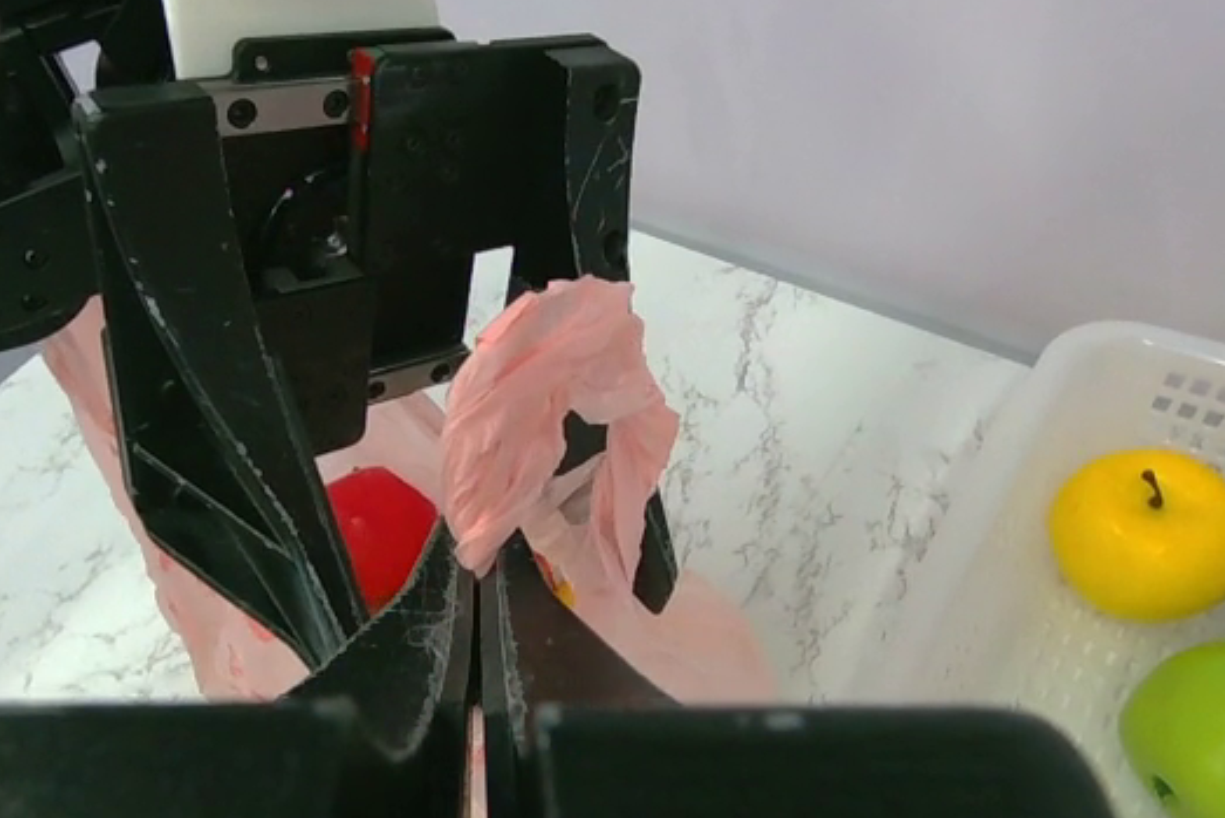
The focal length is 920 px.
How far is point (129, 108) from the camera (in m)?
0.15
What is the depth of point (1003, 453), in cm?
40.2
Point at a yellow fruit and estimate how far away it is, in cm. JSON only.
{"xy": [1144, 523], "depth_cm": 40.2}
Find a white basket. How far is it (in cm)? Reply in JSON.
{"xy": [994, 634], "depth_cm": 42.6}
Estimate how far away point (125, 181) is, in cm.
15.0
